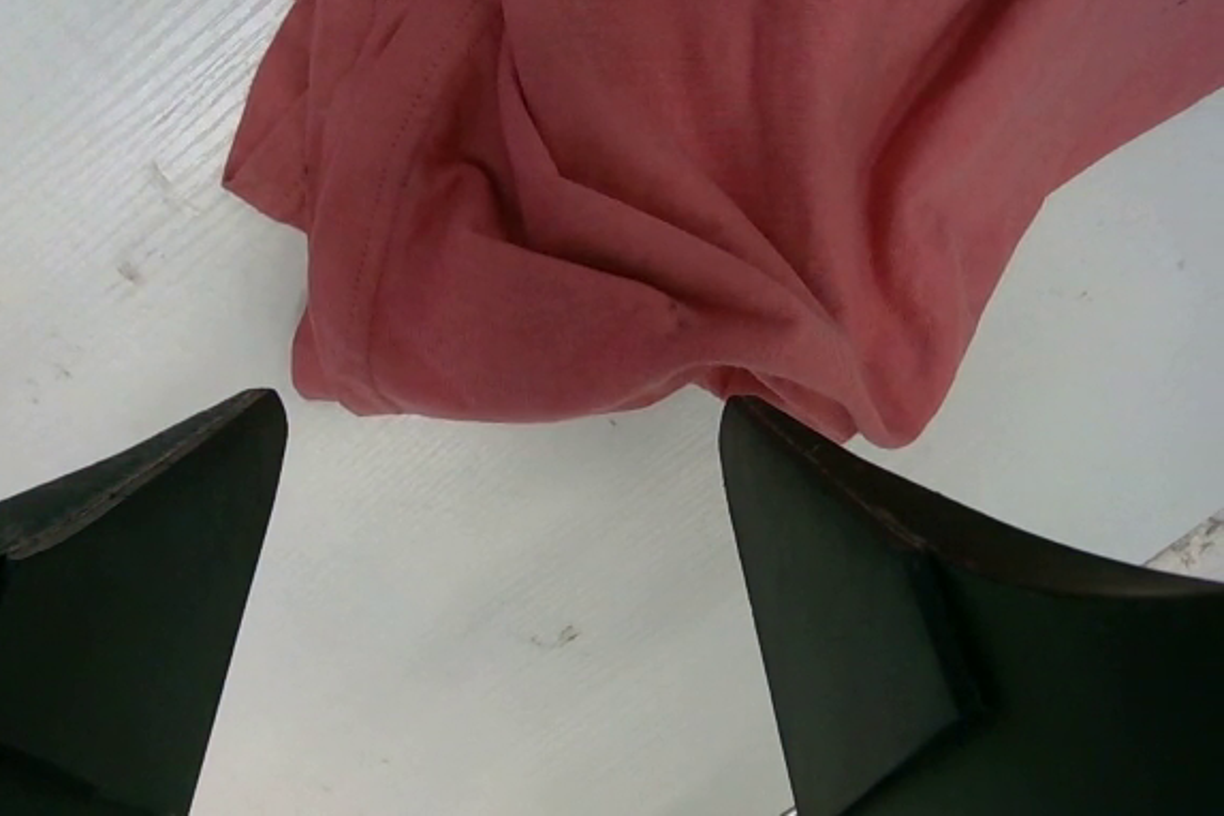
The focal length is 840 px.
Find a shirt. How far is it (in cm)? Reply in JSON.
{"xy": [712, 112], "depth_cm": 20.3}
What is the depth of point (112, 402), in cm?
25.1
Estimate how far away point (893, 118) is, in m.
0.203
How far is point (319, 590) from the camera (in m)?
0.282
